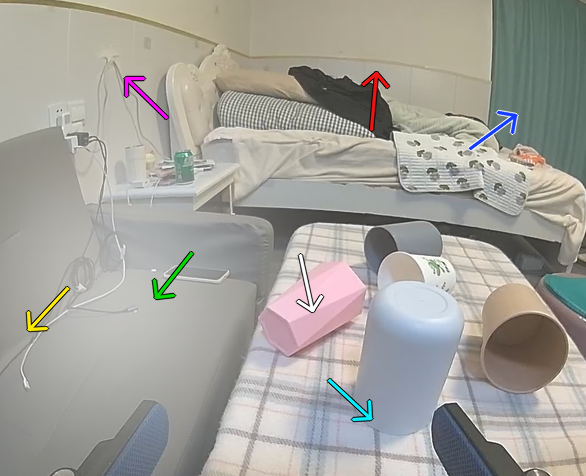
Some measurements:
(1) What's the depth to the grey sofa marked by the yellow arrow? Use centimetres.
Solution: Somewhere near 59.8 centimetres.
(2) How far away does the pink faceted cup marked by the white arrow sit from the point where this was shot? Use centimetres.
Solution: Its depth is about 30.8 centimetres.
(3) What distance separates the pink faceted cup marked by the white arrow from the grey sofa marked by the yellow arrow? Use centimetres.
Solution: They're about 68.3 centimetres apart.
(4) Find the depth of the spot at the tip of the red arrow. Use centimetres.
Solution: 266.5 centimetres, roughly.
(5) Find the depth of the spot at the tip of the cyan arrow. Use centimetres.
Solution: Depth: 23.3 centimetres.
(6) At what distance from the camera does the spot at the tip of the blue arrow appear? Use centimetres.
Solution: Approximately 258.3 centimetres.
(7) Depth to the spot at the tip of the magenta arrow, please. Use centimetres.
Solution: 117.9 centimetres or so.
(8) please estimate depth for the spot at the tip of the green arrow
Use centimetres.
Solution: That's 77.8 centimetres.
